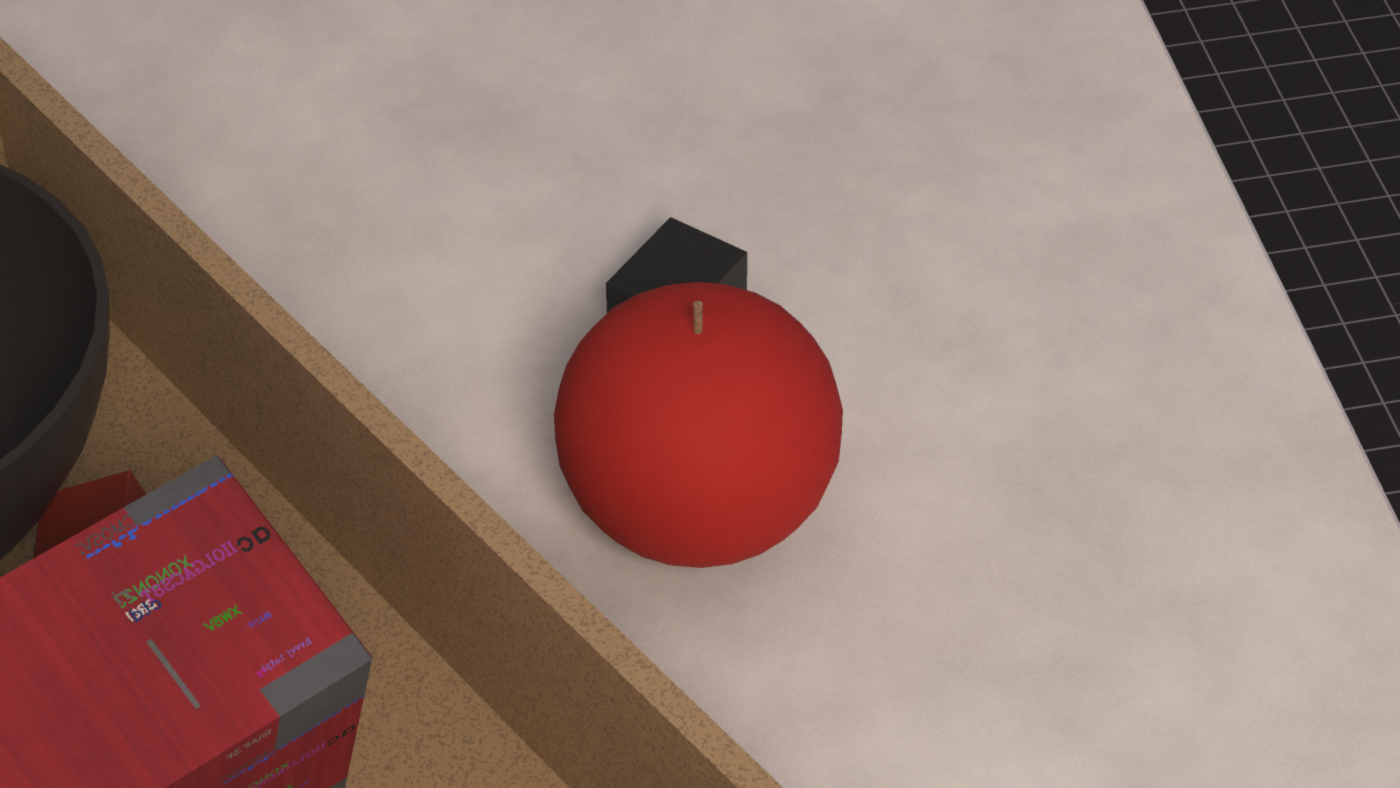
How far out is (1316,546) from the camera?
2.755 feet

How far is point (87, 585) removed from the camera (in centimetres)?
69.2

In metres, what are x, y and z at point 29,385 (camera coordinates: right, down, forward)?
(-0.181, -0.002, 0.800)

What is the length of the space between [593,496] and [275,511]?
0.10 m

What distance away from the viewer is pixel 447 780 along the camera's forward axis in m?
0.78

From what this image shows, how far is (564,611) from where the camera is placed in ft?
2.39

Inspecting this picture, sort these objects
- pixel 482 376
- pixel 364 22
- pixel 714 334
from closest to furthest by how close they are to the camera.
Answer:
pixel 714 334 → pixel 482 376 → pixel 364 22

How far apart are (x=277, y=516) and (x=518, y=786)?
119 millimetres

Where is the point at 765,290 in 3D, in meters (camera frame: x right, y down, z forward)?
(0.020, -0.032, 0.911)

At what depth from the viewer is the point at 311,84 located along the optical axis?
97.8 centimetres

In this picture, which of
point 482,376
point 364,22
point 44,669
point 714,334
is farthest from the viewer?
point 364,22

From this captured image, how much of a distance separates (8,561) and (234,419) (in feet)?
0.24

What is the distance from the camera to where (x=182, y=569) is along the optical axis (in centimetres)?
69.8

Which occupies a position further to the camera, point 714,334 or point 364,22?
point 364,22

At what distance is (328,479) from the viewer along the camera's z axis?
2.666 feet

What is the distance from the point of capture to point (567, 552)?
839mm

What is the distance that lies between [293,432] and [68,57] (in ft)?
0.76

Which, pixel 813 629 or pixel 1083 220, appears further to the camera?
pixel 1083 220

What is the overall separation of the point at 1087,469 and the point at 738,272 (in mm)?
121

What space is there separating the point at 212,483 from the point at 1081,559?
0.26m

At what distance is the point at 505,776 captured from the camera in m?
0.78

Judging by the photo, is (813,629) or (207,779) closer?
(207,779)

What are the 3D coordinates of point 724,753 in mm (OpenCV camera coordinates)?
(6, 85, 698)
